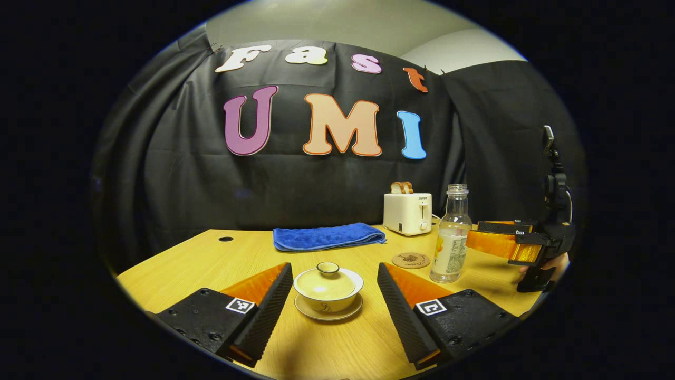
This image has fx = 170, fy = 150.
From the lidded teacup near (328,286), how far is the spot at (305,300)? Tell me briefly.

Approximately 3.7 centimeters.

Figure out whether the spot at (237,99) or the lidded teacup near (328,286) is nearer the camera. Answer in a sentence.

The lidded teacup near (328,286) sits closer.

Can you estimate how far the spot at (267,230) is from the spot at (364,141)? Tell me briefly.

Roughly 63.8 centimeters in a straight line.

Find the depth of the spot at (364,141). Tell me briefly.

73.1 centimeters.

Give the 3D distance separating the spot at (228,105) and the spot at (221,181). Tell me briefly.

About 40.0 centimeters.

How far away does the spot at (228,105) sit from the point where this was shot? Tell me briefly.

Somewhere near 55.8 centimeters.

For this image, determine the depth of the spot at (221,181). Tell me briefly.

61.1 centimeters from the camera.

